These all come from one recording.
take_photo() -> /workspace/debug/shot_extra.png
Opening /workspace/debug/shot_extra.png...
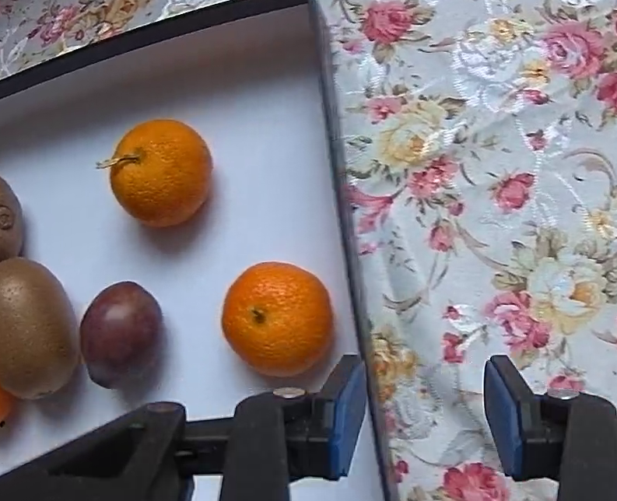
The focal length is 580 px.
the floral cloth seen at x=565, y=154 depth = 201mm.
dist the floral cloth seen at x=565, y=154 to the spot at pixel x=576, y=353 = 75mm.
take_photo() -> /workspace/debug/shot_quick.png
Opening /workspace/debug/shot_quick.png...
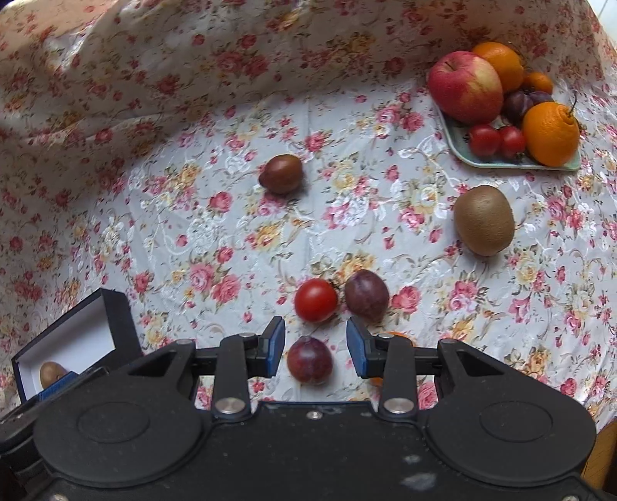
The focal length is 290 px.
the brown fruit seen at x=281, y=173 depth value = 234mm.
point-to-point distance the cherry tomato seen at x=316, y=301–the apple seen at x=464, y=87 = 216mm.
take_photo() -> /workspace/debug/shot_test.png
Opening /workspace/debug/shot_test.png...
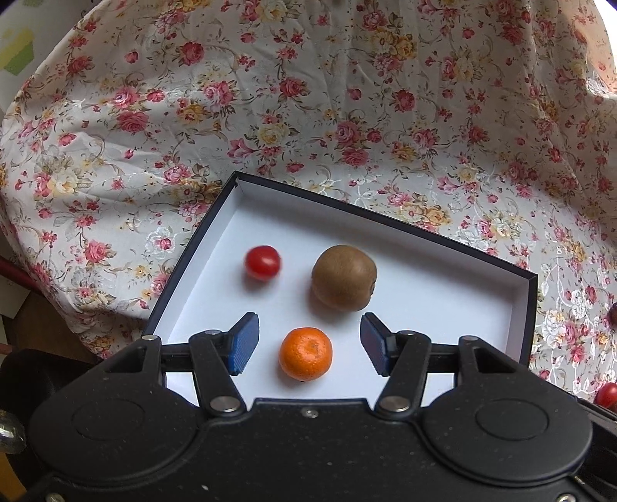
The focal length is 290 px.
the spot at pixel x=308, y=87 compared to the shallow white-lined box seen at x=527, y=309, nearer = The shallow white-lined box seen at x=527, y=309.
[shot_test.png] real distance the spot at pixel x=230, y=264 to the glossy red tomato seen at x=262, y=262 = 50mm.
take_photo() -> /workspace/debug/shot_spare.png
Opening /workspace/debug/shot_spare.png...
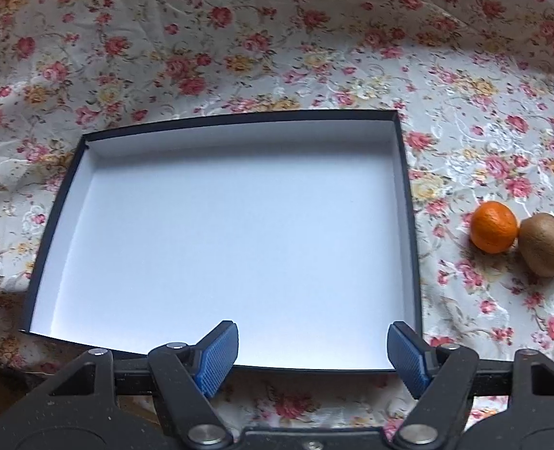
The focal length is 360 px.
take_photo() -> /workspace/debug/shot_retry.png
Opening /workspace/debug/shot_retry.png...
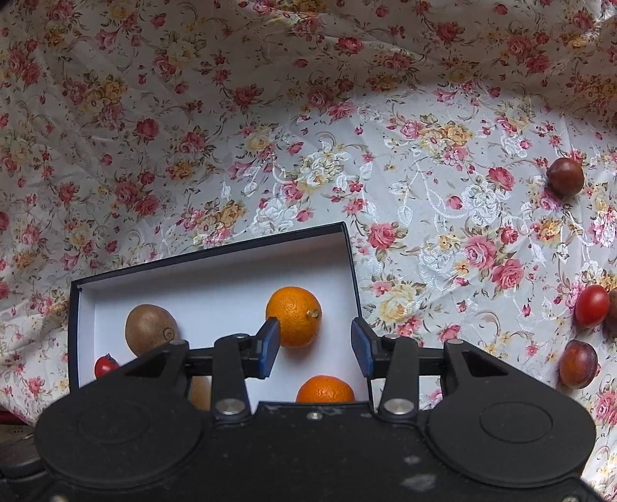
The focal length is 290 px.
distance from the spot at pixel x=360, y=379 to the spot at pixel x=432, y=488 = 160mm.
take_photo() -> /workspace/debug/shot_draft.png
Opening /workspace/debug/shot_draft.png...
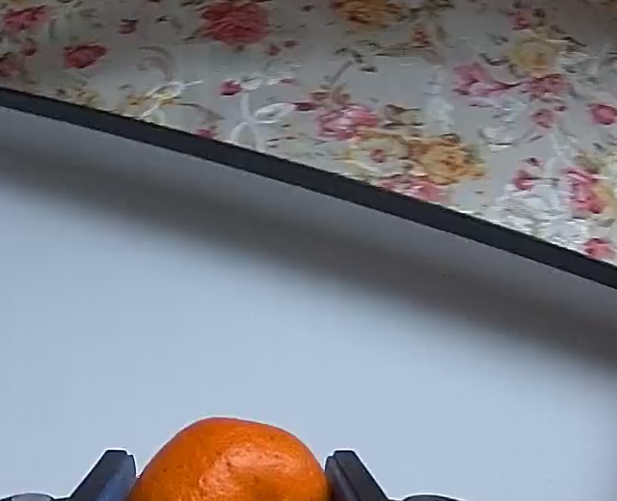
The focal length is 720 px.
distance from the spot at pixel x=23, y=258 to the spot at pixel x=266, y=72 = 134mm.
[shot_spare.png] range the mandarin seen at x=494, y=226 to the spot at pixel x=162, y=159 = 302mm.
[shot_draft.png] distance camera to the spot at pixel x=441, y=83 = 319mm.
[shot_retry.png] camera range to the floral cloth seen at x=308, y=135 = 265mm.
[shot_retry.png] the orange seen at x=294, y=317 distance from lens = 154mm.
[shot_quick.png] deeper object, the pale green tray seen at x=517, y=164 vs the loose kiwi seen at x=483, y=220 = The pale green tray.
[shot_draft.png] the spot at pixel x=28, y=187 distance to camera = 271mm.
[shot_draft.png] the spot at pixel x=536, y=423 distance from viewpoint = 242mm.
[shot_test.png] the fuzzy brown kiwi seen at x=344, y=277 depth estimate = 215mm.
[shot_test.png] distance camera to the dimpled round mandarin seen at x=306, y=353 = 201mm.
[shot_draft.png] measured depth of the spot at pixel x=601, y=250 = 280mm.
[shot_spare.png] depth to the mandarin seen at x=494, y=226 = 228mm.
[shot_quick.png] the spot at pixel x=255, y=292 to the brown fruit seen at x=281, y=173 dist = 103mm.
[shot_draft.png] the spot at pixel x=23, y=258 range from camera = 257mm.
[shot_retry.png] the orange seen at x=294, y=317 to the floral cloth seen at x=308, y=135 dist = 186mm.
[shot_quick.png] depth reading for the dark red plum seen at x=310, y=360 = 192mm.
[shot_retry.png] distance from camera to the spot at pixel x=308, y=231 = 188mm.
